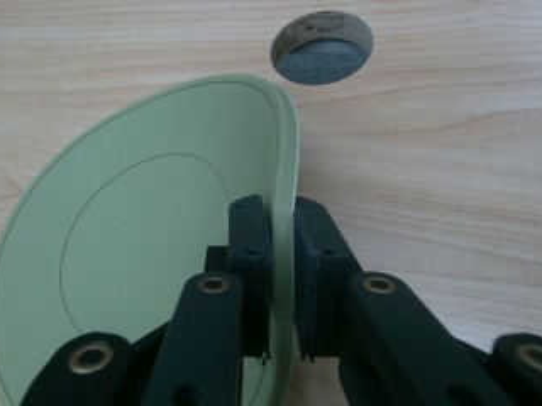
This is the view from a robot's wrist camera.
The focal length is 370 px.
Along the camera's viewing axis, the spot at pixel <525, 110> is 15.1 centimeters out.
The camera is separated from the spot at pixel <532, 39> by 16.4 centimeters.
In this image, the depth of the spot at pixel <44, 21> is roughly 23.9 centimeters.
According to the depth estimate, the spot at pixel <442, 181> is 14.4 centimeters from the camera.
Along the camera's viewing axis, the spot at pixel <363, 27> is 18.8 centimeters out.
